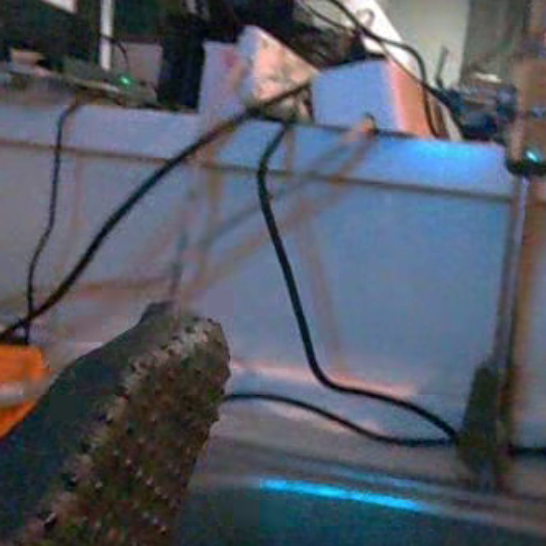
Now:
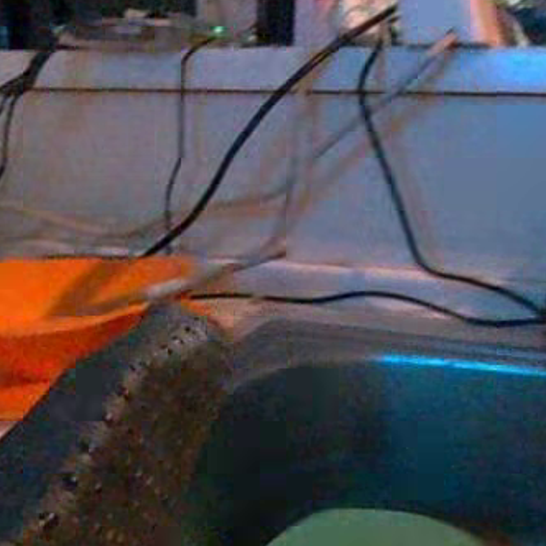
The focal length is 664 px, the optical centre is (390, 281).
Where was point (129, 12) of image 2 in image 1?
[15, 54]
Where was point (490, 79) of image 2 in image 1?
[411, 171]
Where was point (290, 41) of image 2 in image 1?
[193, 107]
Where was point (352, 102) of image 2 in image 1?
[255, 182]
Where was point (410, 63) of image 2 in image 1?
[323, 145]
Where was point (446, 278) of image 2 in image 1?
[348, 391]
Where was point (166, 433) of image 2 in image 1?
on the gripper
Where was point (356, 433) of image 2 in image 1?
out of view
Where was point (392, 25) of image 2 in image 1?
[307, 101]
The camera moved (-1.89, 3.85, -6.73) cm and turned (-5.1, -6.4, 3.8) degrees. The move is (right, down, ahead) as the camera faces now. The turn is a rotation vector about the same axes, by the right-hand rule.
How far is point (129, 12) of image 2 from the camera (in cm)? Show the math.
In image 1: (15, 54)
Lens distortion: small
Corrected for the turn = (15, 54) rotated by (5.1, 6.4, -3.8) degrees = (82, 23)
Parallax in x = 82 - 129 = -47 px
Pixels from centre = 82 - 390 = -308 px
Depth = (focal length * move right - pixels from centre * move ahead) / parallax = (664 * (-1.89) - (-308) * (-6.73)) / (-47) = (-1254.96 - 2072.84) / (-47) = -3327.8 / (-47) = 70.8 cm
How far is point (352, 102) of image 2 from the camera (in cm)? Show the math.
In image 1: (255, 182)
Lens distortion: small
Corrected for the turn = (255, 182) rotated by (5.1, 6.4, -3.8) degrees = (321, 130)
Parallax in x = 321 - 352 = -31 px
Pixels from centre = 321 - 390 = -69 px
Depth = (focal length * move right - pixels from centre * move ahead) / parallax = (664 * (-1.89) - (-69) * (-6.73)) / (-31) = (-1254.96 - 464.37) / (-31) = -1719.33 / (-31) = 55.5 cm
